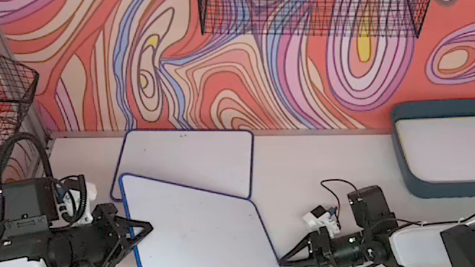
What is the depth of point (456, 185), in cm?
110.0
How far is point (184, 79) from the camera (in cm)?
115.3
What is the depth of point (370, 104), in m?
1.22
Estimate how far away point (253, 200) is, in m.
1.10
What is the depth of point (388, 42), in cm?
110.3
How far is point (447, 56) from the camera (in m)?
1.12
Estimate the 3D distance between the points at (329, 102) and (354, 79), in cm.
8.2
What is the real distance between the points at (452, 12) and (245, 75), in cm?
43.9
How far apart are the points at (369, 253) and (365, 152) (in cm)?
39.6
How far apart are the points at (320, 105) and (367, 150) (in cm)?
15.0
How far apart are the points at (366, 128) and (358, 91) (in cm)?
11.0
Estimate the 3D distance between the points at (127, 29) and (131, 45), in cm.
3.6
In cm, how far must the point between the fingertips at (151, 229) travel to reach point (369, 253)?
35.5
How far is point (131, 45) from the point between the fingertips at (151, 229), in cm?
45.1
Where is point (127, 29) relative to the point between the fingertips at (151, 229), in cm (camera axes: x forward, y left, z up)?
23.3, 10.2, 38.3
